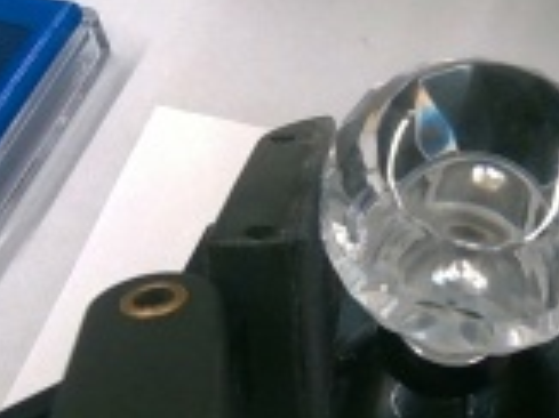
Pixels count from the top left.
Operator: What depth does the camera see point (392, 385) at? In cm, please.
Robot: 10.1
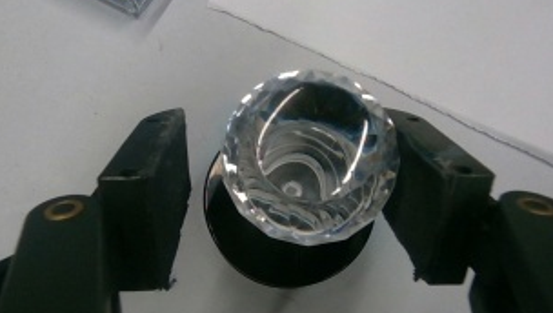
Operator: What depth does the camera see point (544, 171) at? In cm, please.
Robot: 15.1
